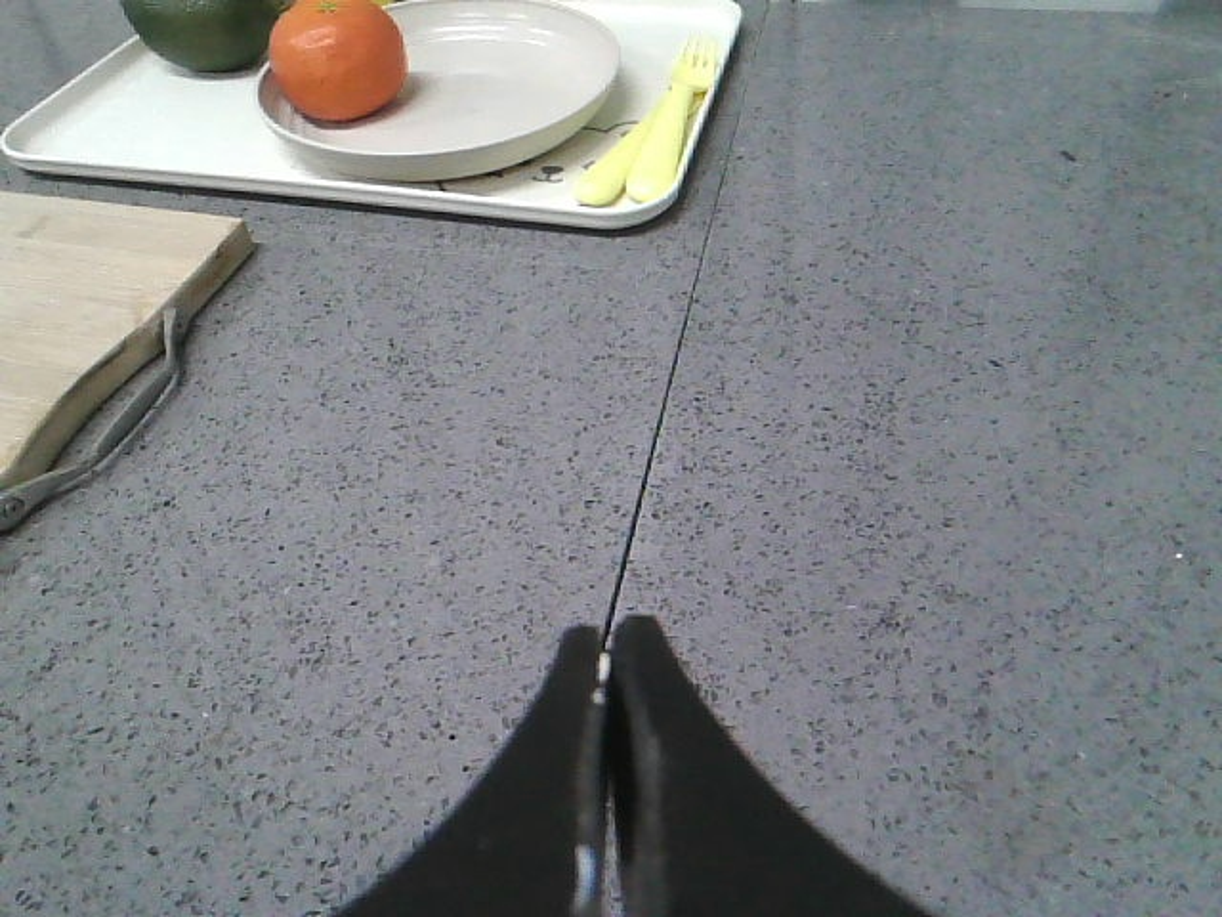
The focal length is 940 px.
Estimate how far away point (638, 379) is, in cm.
37.3
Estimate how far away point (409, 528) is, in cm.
32.4
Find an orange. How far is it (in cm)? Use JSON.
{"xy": [337, 56], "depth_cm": 49.4}
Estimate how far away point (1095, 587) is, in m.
0.294
